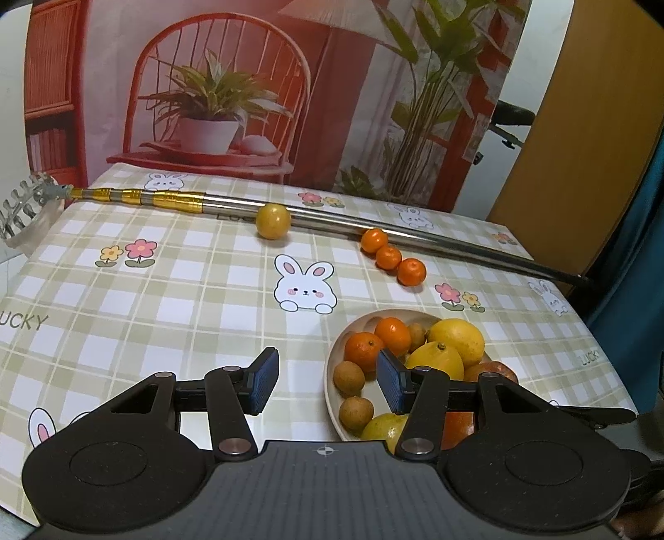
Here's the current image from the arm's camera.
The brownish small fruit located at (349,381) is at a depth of 24.1 centimetres.
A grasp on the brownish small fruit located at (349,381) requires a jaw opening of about 2.8 centimetres.
